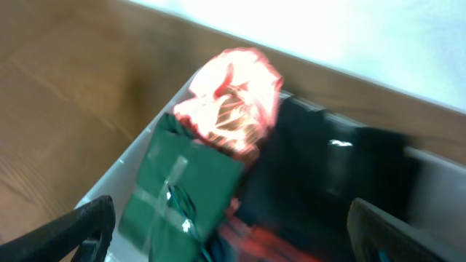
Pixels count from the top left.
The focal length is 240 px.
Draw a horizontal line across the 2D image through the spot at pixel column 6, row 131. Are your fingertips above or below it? below
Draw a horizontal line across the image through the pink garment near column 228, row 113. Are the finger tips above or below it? below
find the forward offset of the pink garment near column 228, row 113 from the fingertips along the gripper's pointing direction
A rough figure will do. 8 inches
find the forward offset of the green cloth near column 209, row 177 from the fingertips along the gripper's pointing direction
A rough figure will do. 5 inches
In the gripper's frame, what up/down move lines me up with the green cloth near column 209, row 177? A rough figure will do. down 3 inches
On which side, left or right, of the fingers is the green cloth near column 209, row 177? left
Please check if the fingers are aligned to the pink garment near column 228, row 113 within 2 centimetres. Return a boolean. false
